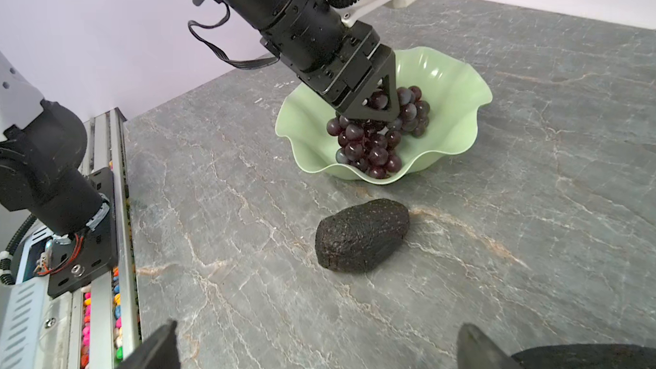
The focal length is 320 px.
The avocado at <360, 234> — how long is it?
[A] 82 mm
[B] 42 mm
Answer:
A
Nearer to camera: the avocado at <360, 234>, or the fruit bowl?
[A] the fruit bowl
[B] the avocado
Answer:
B
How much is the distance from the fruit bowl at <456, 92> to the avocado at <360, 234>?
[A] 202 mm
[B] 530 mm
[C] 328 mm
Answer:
A
